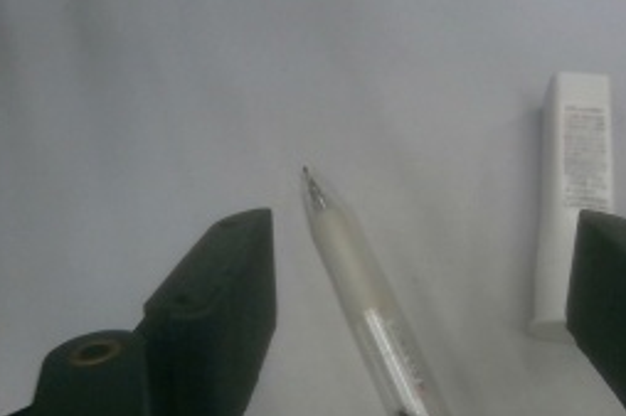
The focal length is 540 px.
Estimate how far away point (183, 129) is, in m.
0.207
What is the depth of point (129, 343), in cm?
6.8
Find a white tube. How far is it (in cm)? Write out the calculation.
Pixel: (573, 190)
Endpoints: (541, 205), (613, 209)
Size in the image = sqrt((613 - 541)**2 + (209 - 205)**2) = 72 px
Physical size ~ 2.1 cm
Depth = focal length * physical size / size in the image = 540 * 2.1 / 72 = 15.8 cm
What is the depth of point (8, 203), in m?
0.200
